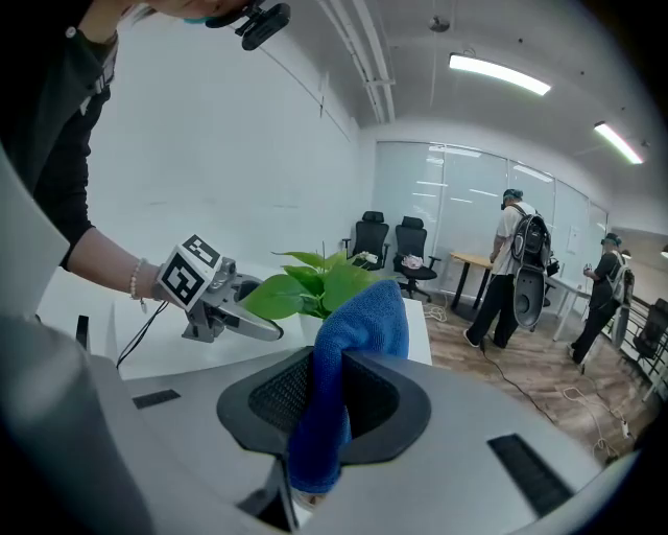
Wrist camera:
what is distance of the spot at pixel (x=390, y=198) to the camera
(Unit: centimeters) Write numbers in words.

two hundred twenty-eight centimetres

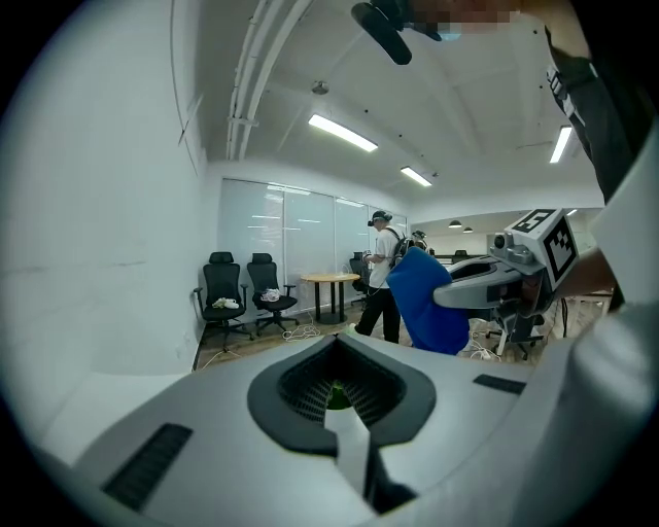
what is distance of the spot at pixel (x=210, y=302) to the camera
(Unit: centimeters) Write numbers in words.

one hundred seventy-two centimetres

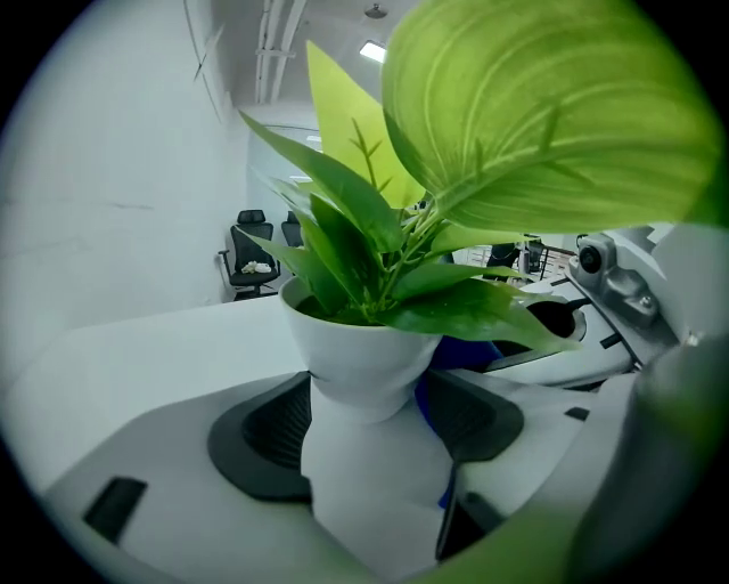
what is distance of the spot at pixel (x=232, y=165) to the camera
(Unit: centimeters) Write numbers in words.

one hundred fifty centimetres

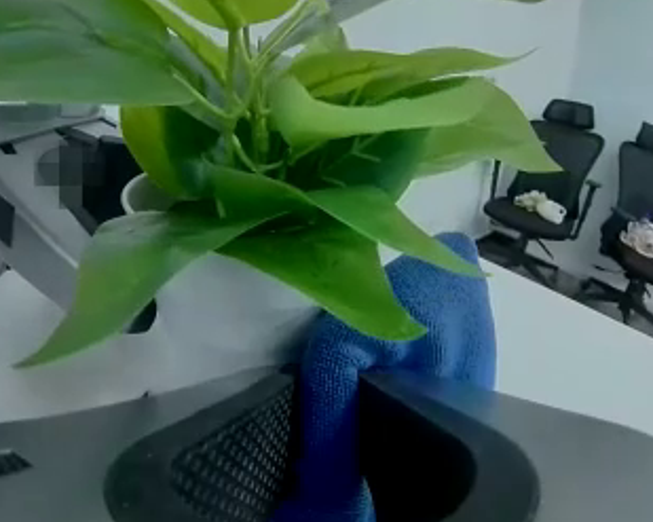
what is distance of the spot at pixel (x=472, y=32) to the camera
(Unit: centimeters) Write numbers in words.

one hundred seventeen centimetres

